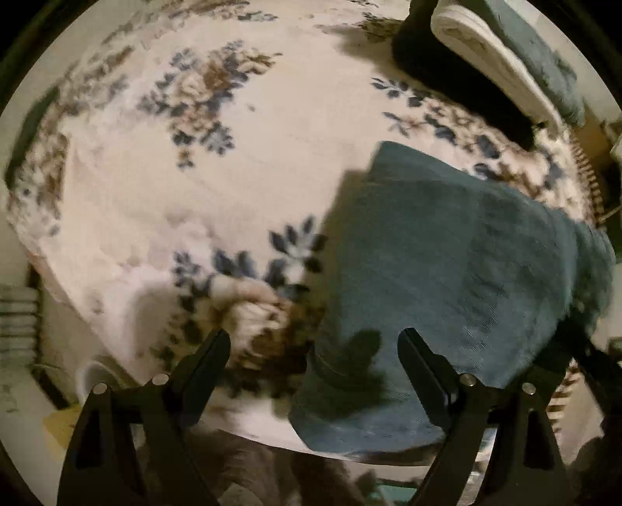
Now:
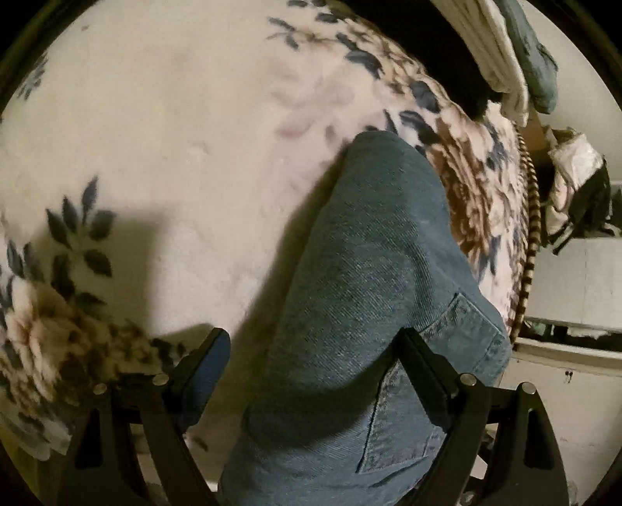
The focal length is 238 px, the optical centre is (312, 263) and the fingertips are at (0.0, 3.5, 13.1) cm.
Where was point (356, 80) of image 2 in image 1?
[444, 152]
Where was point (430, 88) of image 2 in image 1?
[490, 138]
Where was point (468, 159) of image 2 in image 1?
[527, 186]
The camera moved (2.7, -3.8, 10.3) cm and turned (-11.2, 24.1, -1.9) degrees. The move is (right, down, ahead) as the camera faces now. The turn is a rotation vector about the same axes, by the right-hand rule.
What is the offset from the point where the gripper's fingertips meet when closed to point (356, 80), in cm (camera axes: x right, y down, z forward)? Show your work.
Match in image 1: (444, 152)
Lens distortion: too large to triangulate
Estimated depth: about 13.6 cm
Right of the camera: about 3.3 cm
Down from the camera: about -13.6 cm
Offset = (right, down, depth) - fingertips = (3.3, -13.6, 13.6) - (0.0, 3.5, 13.1) = (3.3, -17.1, 0.5) cm
If I closed now, would that point be between the fingertips? no
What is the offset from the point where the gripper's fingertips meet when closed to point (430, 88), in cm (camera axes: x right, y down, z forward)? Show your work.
Match in image 1: (490, 138)
Lens distortion: too large to triangulate
Estimated depth: about 18.0 cm
Right of the camera: about 12.8 cm
Down from the camera: about -18.9 cm
Offset = (right, down, depth) - fingertips = (12.8, -18.9, 18.0) - (0.0, 3.5, 13.1) = (12.8, -22.4, 4.9) cm
If I closed now, would that point be between the fingertips? no
